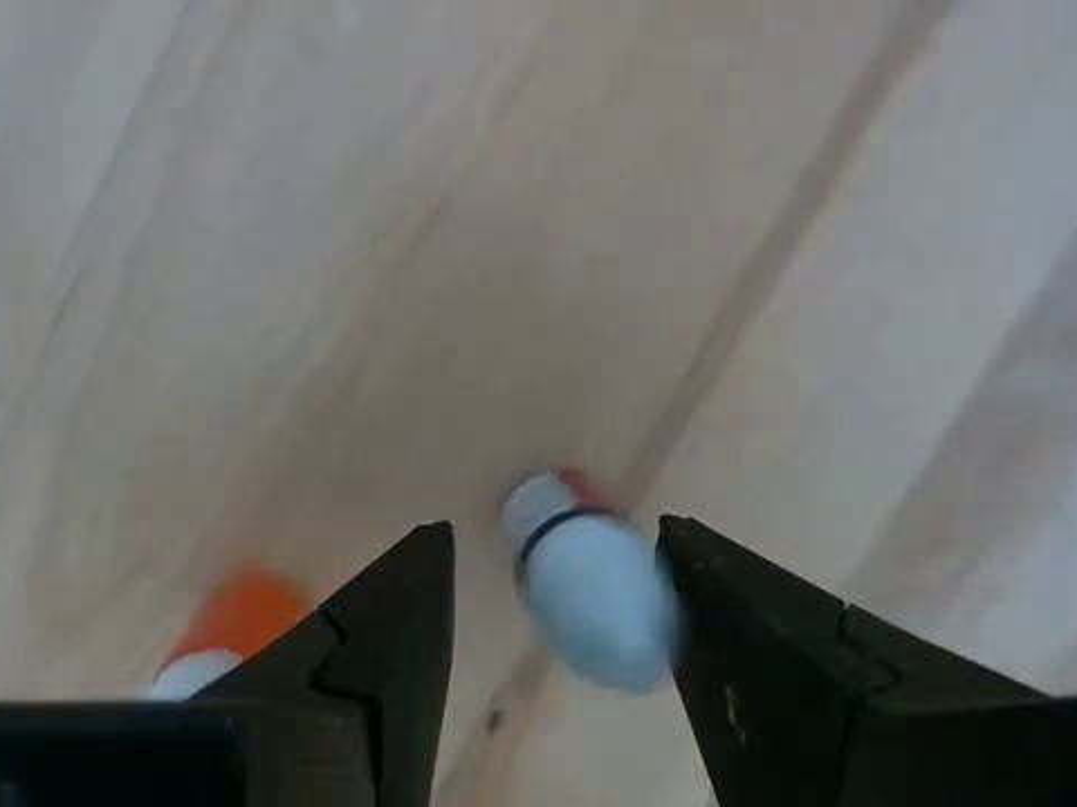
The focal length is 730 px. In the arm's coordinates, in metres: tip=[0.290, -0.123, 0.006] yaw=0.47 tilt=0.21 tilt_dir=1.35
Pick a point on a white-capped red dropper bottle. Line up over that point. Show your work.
White-capped red dropper bottle: at (577, 588)
Going straight down, the gripper lands at: (549, 537)
Gap right in the image ≈ 0.001 m
Gap up in the image ≈ -0.002 m
Image right, in the arm's axes = (cos(yaw), sin(yaw)) = (cos(0.47), sin(0.47)) = (0.892, 0.453)
Image up, in the arm's axes = (-sin(yaw), cos(yaw)) = (-0.453, 0.892)
Move = gap right × image right + gap up × image up = 0.001 × (0.892, 0.453) + (-0.002) × (-0.453, 0.892) = (0.002, -0.001) m
New position = tip + move = (0.290, -0.123) + (0.002, -0.001) = (0.292, -0.124) m
Length of the move = √(0.002² + (-0.001)²) = 0.002 m
Lined up before moving (within 0.02 m)? 0.002 < 0.02, so yes
